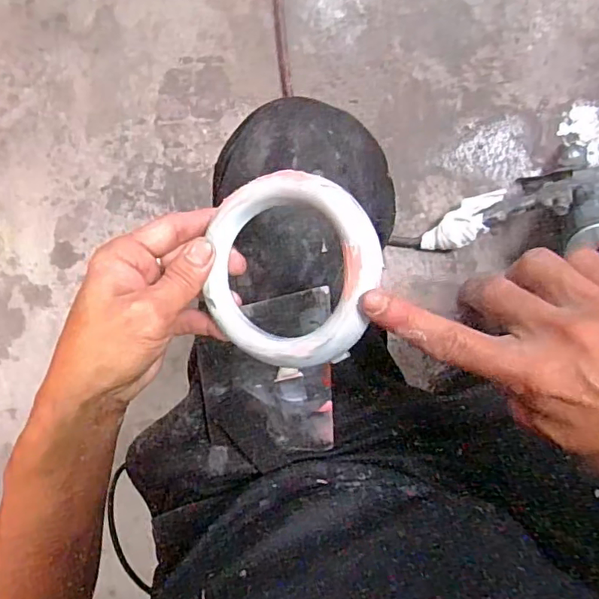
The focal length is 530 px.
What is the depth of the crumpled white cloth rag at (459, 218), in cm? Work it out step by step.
Edge pixels: (430, 251), (506, 188)
True span ≈ 13.8 cm
Apparent span = sqrt((506 - 430)^2 + (251 - 188)^2) = 99 px
Depth = focal length * true span / apparent span = 530 * 13.8 / 99 = 73.9 cm
